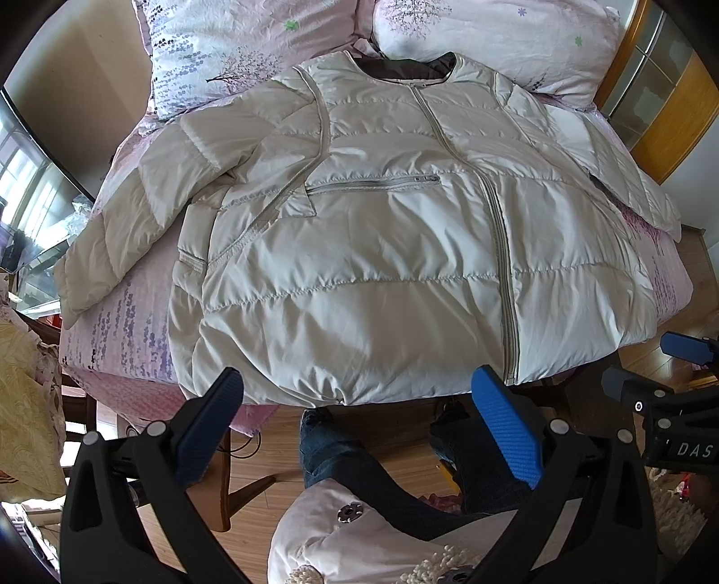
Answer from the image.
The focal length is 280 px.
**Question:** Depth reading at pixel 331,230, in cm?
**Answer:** Around 21.5 centimetres.

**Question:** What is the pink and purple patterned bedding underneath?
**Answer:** The puffer jacket

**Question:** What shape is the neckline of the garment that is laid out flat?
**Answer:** The neckline is a rounded, shallow U shape.

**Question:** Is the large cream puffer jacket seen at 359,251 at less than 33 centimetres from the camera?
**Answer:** Yes

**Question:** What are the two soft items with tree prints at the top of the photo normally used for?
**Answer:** Resting your head on

